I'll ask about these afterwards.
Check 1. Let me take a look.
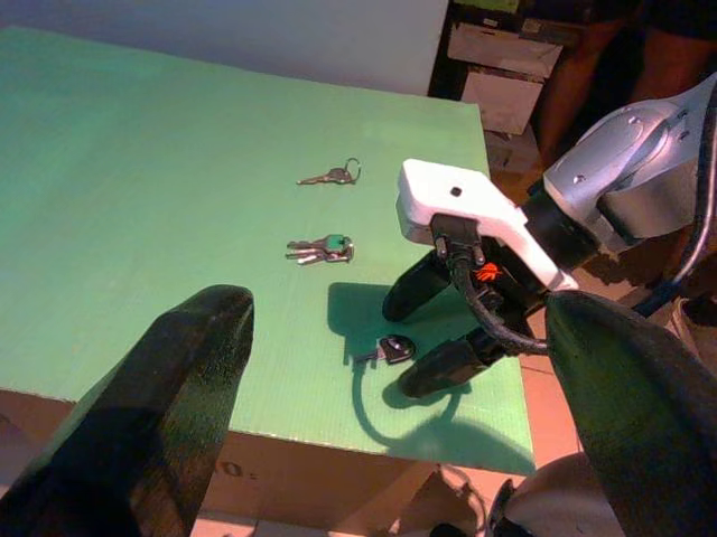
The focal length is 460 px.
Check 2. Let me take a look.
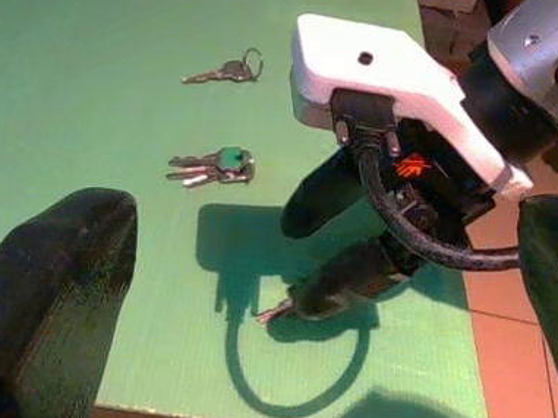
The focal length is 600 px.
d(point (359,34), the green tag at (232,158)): 173 mm
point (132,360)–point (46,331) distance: 229 mm
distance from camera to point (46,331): 65 mm
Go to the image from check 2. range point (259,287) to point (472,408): 122 mm
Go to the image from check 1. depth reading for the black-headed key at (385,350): 310 mm
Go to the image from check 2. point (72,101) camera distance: 393 mm
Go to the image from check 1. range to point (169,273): 328 mm
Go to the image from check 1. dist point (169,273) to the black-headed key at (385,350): 167 mm
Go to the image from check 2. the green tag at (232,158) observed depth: 372 mm
